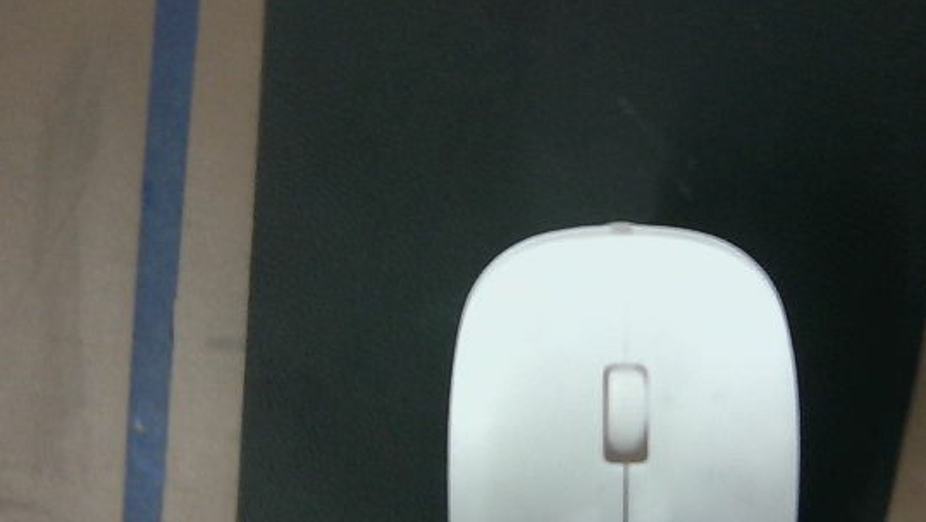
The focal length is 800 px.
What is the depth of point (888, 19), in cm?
18.3
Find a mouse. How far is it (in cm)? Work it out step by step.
Location: (625, 405)
Opposite edges: (448, 475), (797, 475)
Size in pixels = 797 - 448 = 349 px
Physical size ≈ 5.9 cm
Distance = focal length × physical size / size in pixels = 800 × 5.9 / 349 = 13.5 cm
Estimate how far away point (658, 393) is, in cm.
13.3
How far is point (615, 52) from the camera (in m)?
0.184
